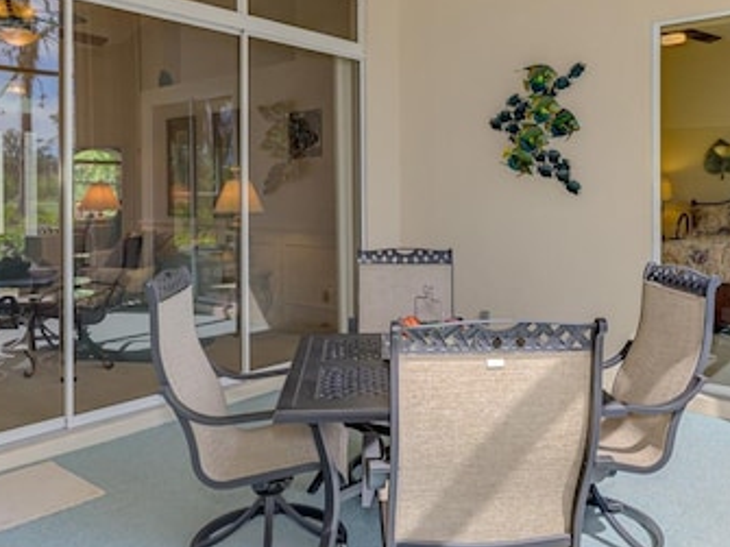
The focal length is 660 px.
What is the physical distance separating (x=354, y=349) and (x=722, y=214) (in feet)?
9.92

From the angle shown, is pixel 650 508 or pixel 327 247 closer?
pixel 650 508

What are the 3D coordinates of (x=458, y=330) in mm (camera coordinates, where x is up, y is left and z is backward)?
(-148, -254, -1779)

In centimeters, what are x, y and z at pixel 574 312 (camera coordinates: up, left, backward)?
(-28, -157, -492)

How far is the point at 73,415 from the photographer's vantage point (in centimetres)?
400

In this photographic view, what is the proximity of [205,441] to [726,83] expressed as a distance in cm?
387

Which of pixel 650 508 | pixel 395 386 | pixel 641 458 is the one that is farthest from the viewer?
pixel 650 508

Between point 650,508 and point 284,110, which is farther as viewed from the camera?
point 284,110

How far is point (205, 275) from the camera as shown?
4.67m

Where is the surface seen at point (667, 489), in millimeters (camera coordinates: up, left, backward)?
(-1033, -1468, -3234)

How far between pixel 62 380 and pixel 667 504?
3320 millimetres

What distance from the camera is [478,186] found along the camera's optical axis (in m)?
5.43

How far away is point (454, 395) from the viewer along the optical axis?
1766 mm

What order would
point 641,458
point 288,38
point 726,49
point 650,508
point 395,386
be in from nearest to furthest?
point 395,386 → point 641,458 → point 650,508 → point 726,49 → point 288,38

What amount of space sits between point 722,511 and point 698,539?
34 centimetres

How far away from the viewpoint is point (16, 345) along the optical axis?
12.9 feet

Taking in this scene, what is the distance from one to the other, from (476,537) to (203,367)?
4.26 feet

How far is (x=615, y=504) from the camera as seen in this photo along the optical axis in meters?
2.99

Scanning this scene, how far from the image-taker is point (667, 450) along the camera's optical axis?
2495 millimetres

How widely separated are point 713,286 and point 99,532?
2709 millimetres

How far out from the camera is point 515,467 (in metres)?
1.85

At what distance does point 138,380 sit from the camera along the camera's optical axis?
440 cm

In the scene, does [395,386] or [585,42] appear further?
[585,42]
